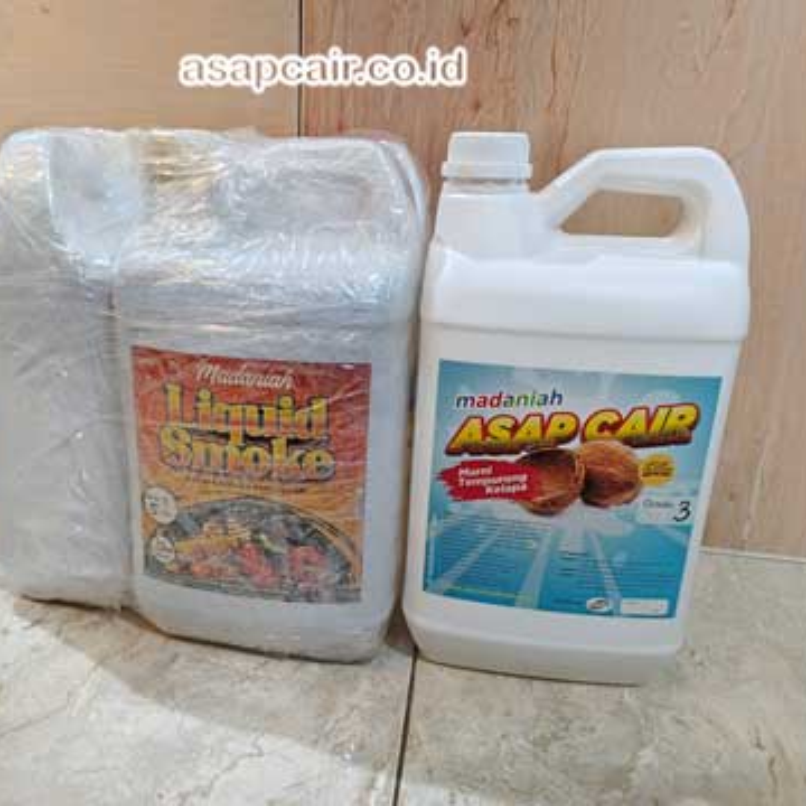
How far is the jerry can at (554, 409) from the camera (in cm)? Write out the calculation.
Opposite edges: (596, 150), (558, 679)
True span: about 34.2 cm
Span in pixels = sqrt((596 - 558)^2 + (679 - 150)^2) = 530 px
Focal length: about 710 px
Distance from the camera = focal length * true span / span in pixels = 710 * 34.2 / 530 = 45.8 cm
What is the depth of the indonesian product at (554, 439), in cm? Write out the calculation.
Opposite edges: (602, 148), (554, 678)
True span: about 34.3 cm
Span in pixels = sqrt((602 - 554)^2 + (678 - 148)^2) = 532 px
Distance from the camera = focal length * true span / span in pixels = 710 * 34.3 / 532 = 45.8 cm
